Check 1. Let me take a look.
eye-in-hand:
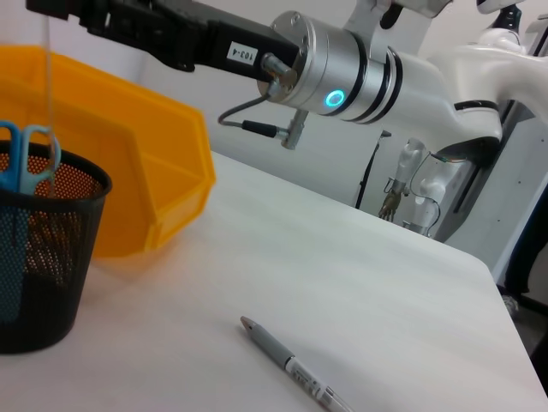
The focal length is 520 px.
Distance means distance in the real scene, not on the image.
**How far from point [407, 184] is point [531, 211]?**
Just about 20.4 inches.

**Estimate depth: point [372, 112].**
Roughly 15.1 inches from the viewpoint.

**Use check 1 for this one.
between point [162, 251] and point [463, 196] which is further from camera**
That's point [463, 196].

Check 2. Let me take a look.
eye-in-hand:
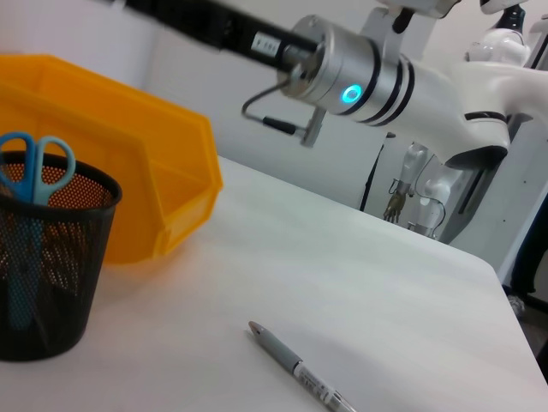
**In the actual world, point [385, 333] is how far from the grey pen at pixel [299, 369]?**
Approximately 5.5 inches.

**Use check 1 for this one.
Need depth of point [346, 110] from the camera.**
Approximately 14.8 inches.

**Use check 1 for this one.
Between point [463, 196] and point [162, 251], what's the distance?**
roughly 68.9 inches

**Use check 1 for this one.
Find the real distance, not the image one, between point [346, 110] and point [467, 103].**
Looks like 4.5 inches.

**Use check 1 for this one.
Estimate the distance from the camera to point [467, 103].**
Depth: 16.6 inches.

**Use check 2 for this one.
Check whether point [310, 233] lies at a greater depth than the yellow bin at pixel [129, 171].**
yes

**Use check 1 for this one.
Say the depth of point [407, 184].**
Looks like 92.1 inches.

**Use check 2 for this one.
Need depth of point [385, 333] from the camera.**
Roughly 19.3 inches from the viewpoint.

